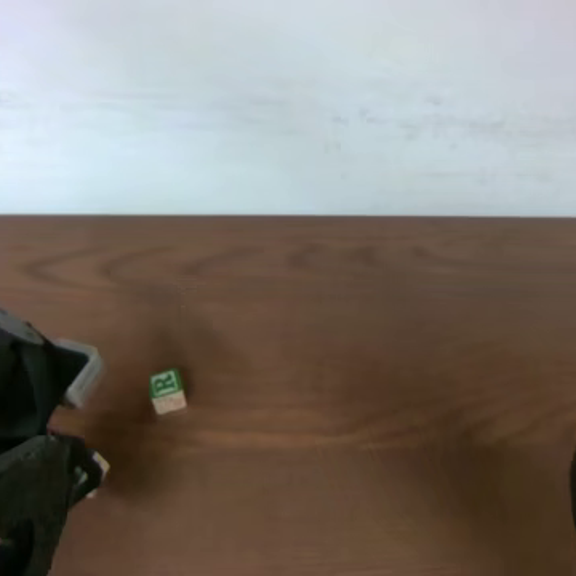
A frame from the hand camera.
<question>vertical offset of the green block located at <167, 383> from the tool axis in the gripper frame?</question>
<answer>231 millimetres down.</answer>
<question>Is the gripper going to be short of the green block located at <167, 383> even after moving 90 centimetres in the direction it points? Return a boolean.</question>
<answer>False</answer>
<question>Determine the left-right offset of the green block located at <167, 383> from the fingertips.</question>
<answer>145 millimetres left.</answer>
